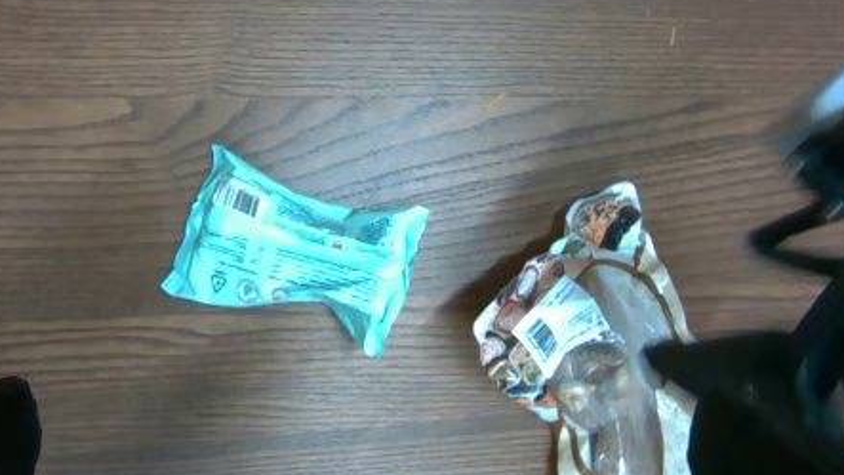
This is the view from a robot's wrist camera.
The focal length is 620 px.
Before I pick it up, is the label seen at (562, 323) wider than 20mm? (yes/no)
Answer: yes
How far are the label seen at (562, 323) and the teal packet seen at (279, 248) from each other? No need to be exact. Tell me briefly.
Answer: Just about 152mm.
how long the label seen at (562, 323) is? No need to be exact. Answer in a sentence.
Answer: That's around 44mm.
What's the depth to the teal packet? No need to be exact. Answer in a sentence.
Answer: The camera is 327mm from the teal packet.
